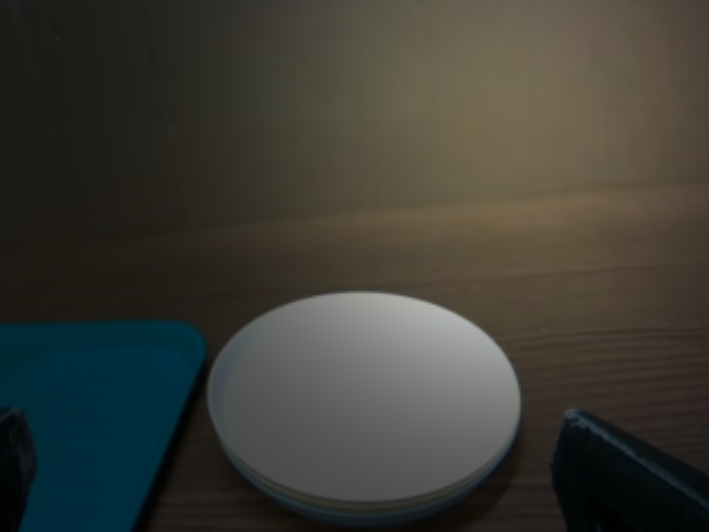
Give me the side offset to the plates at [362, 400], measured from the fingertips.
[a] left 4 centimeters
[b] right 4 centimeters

b

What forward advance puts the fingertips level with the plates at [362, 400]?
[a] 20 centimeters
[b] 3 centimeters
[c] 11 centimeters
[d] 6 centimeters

a

